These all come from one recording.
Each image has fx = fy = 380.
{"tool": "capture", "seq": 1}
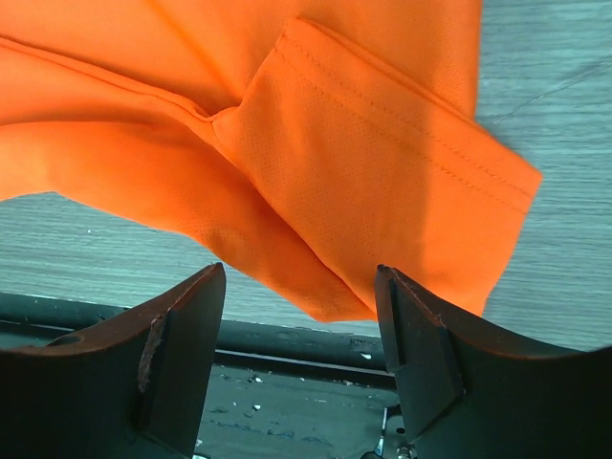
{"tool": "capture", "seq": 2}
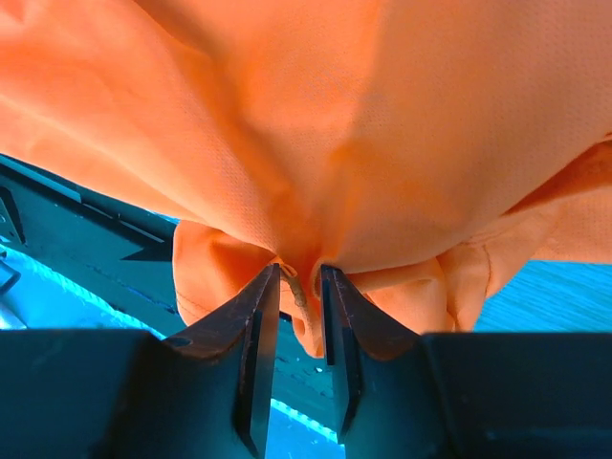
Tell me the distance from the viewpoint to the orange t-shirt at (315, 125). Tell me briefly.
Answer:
It's roughly 5.7 in from the lens.
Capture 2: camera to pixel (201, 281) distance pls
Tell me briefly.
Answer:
It's about 7.9 in away.
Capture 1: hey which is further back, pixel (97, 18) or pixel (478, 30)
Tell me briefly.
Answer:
Pixel (97, 18), it's more distant.
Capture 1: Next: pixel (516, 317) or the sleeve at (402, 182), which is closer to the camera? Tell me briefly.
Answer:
It's the sleeve at (402, 182).
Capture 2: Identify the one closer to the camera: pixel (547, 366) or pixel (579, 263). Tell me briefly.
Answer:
The nearer one is pixel (547, 366).
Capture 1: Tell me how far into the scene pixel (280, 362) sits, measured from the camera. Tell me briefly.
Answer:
Its depth is about 10.1 in.
